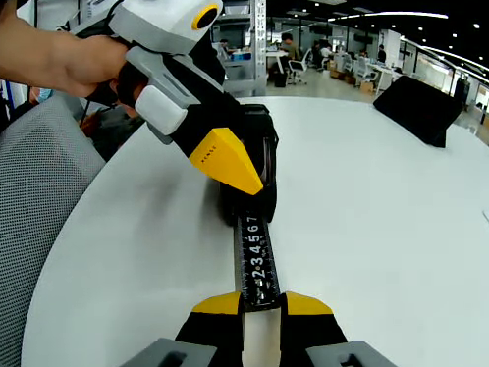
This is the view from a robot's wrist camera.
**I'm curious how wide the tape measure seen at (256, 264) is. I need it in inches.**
0.9

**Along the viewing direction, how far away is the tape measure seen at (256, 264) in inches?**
5.0

